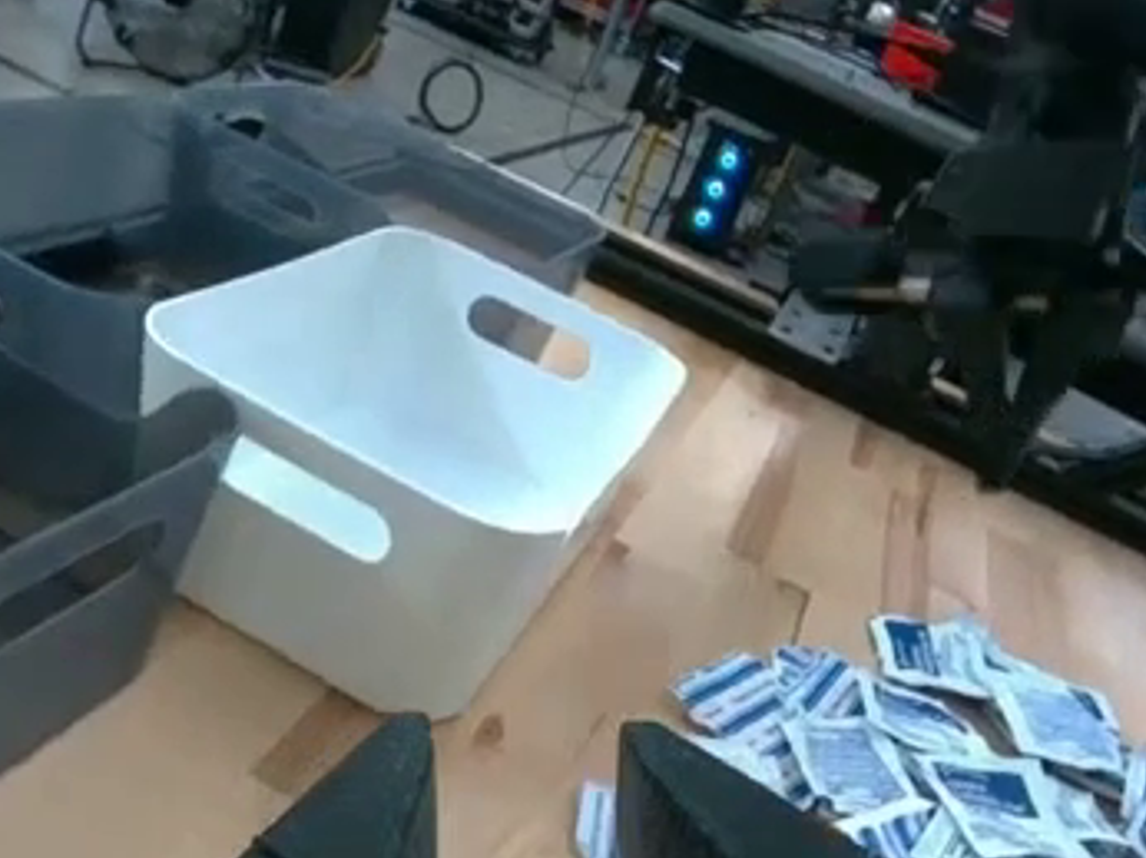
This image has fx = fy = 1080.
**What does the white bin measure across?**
About 141 mm, judging by the image.

